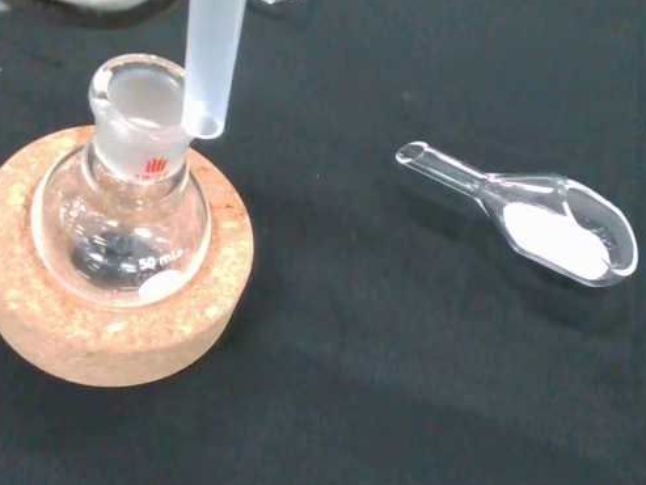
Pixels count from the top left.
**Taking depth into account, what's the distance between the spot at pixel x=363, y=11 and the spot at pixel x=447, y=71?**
4.7 cm.

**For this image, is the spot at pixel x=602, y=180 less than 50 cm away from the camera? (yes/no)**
Yes.

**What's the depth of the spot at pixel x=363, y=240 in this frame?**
30.5 cm.

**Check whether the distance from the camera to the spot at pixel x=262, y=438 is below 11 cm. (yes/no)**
No.

